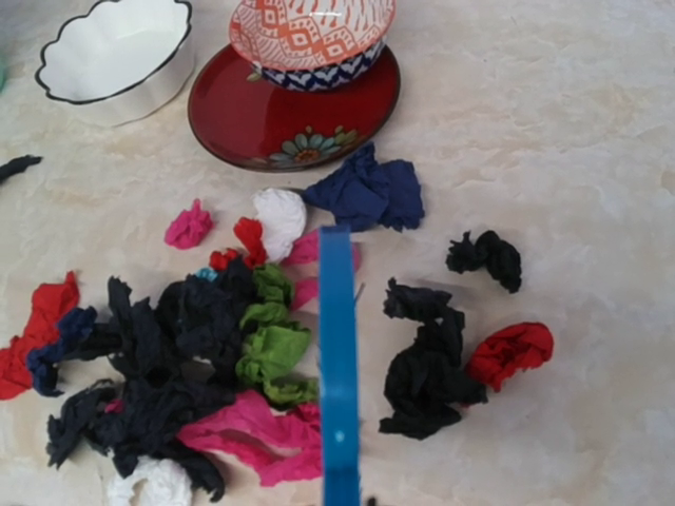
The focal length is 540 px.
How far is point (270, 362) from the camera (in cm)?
27.4
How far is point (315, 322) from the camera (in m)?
0.313
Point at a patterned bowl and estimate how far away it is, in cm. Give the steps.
Pixel: (306, 44)
Edge pixels: (232, 45), (384, 45)
Apparent span = 384 - 232 = 152 px
Physical span ≈ 10.3 cm
Distance from the camera = focal length × physical span / apparent span = 540 × 10.3 / 152 = 36.6 cm
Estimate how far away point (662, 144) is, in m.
0.343
